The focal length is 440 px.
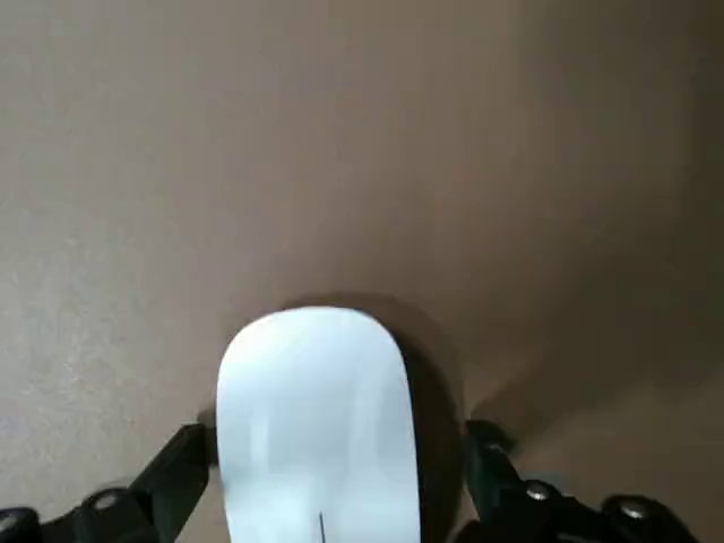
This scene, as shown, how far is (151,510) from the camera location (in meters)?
0.104

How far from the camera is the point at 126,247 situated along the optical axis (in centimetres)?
13.8

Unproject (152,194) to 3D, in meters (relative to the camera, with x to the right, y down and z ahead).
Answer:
(-0.066, -0.025, 0.136)

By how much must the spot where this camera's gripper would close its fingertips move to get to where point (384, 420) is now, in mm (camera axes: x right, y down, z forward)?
(15, -12, -28)

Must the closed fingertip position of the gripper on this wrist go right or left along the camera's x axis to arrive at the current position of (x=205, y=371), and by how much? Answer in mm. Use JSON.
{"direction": "left", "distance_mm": 44}

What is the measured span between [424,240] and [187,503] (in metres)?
0.103

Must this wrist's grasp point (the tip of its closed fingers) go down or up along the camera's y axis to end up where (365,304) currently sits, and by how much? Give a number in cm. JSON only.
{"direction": "up", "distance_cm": 4.5}

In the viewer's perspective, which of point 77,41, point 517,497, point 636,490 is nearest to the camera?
point 517,497

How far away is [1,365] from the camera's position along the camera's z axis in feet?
0.475

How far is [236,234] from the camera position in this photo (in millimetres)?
138

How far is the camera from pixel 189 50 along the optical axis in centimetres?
12.9

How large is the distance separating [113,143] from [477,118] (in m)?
0.111

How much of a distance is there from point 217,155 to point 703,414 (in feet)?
0.593

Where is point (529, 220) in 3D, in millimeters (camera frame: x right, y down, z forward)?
(52, -17, 137)

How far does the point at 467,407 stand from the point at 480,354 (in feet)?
0.063

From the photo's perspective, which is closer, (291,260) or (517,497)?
(517,497)

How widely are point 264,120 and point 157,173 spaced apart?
0.037m

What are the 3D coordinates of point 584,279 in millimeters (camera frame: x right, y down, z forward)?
(71, 2, 140)

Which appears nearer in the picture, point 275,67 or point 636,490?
point 275,67

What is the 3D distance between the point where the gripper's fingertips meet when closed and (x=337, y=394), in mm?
35

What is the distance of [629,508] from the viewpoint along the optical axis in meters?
0.092

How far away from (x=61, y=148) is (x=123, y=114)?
0.022 m

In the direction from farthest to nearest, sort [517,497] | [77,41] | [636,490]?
[636,490], [77,41], [517,497]

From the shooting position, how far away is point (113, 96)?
0.429ft

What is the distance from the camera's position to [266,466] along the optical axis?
12.8cm

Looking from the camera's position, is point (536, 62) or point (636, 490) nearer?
point (536, 62)

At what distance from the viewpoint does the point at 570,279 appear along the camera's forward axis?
0.140 meters
